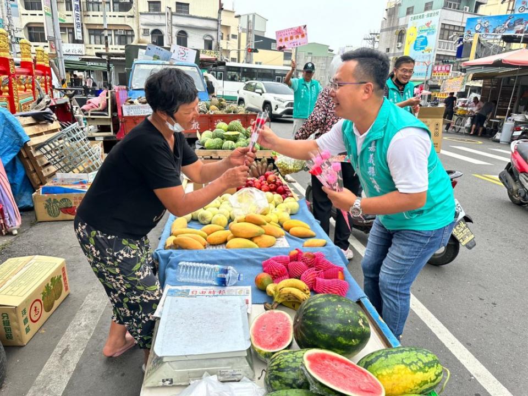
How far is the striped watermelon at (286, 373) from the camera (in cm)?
139.4
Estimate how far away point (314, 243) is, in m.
3.123
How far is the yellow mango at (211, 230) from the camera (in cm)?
341.0
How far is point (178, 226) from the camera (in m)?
3.417
